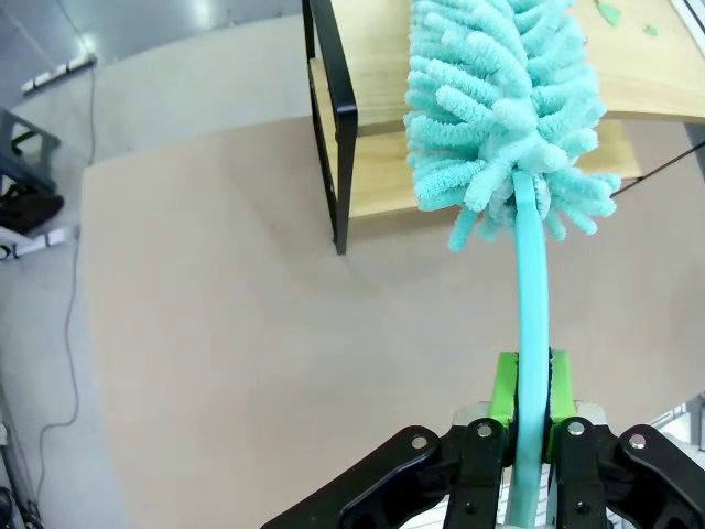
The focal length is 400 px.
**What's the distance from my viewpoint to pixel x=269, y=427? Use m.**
It's 0.491 m away.

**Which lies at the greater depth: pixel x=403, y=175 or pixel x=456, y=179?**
Pixel x=403, y=175 is further.

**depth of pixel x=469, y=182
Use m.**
It's about 0.142 m away.

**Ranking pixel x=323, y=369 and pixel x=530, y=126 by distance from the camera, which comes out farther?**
Pixel x=323, y=369 is farther.

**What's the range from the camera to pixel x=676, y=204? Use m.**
0.630 m.

